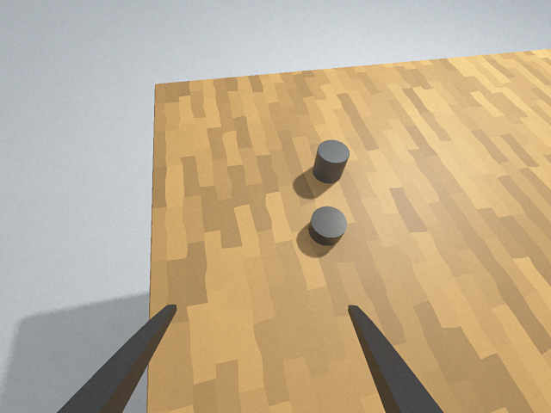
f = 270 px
What's farther from the viewpoint: the surface at (x=95, y=80) or the surface at (x=77, y=213)?
The surface at (x=95, y=80)
Pick the farther one: the surface at (x=132, y=52) or the cylinder at (x=327, y=225).
The surface at (x=132, y=52)
Seen from the camera, which is farther off, the surface at (x=303, y=144) or the surface at (x=206, y=381)?
The surface at (x=303, y=144)
Could you estimate how far the surface at (x=152, y=196) is from the camera? Say it as you would aloud.
Three hundred eighty-seven millimetres
The surface at (x=385, y=163): less than 800 millimetres from camera? Write 1 for yes and 0 for no.
1
